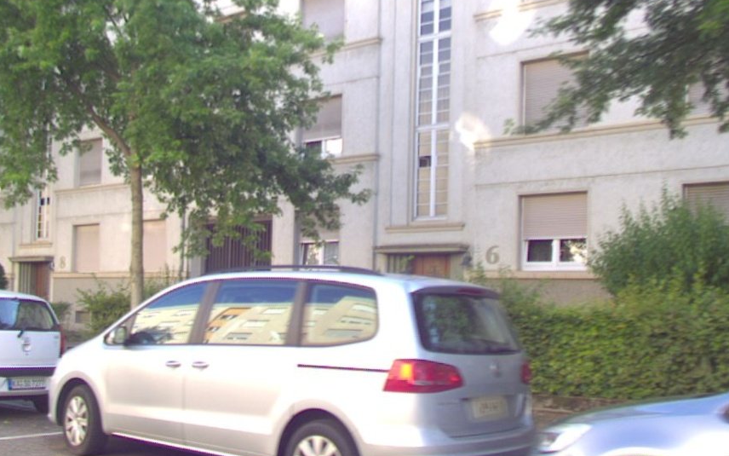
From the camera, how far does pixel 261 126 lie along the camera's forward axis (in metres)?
14.0

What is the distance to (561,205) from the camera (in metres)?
19.2

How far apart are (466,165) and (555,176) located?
2.34 metres

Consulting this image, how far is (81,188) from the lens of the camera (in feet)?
99.1

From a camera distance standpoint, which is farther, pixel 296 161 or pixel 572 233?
pixel 572 233

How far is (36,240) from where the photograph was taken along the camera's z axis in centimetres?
3221

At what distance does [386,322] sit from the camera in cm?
562

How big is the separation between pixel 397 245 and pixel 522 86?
4858mm

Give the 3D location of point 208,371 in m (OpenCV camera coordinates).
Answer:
(-1.21, 1.07, 6.46)

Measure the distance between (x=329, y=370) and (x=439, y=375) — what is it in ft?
2.56

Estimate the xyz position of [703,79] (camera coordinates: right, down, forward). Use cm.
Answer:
(372, -157, 976)

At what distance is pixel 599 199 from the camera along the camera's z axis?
18.5 m

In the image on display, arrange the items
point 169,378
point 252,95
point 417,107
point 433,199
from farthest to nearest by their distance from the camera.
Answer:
point 433,199 > point 417,107 > point 252,95 > point 169,378

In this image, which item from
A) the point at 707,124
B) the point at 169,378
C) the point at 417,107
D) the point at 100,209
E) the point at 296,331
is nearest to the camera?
the point at 296,331

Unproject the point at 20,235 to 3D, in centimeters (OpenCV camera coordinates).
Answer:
(-1342, 28, 3223)

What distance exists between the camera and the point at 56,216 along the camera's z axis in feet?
101

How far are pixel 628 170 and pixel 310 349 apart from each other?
13.8m

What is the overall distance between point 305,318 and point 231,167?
31.7ft

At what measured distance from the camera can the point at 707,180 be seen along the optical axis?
17.3 metres

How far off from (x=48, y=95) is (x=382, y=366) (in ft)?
43.5

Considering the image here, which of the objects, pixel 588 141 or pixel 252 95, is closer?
pixel 252 95

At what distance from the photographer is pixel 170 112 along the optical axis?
12698 mm
